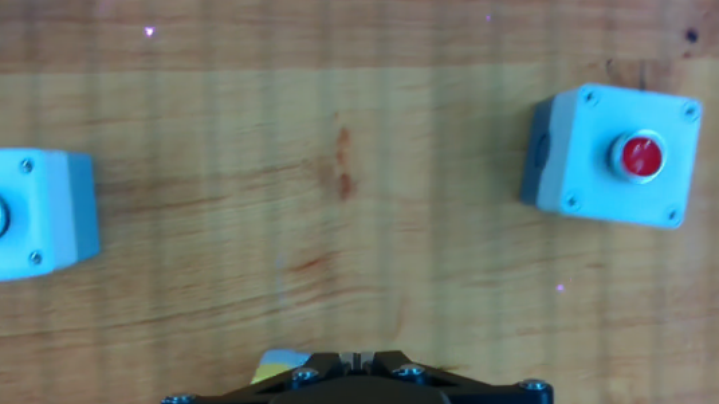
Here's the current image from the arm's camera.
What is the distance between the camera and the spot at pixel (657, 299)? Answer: 44.5 centimeters
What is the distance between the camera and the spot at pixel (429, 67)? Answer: 42.9 centimeters
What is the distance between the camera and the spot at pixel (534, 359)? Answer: 44.4 centimeters
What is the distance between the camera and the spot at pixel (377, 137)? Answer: 43.1 centimeters
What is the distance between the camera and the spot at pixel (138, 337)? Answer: 43.2 centimeters
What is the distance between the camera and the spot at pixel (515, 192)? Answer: 43.7 centimeters
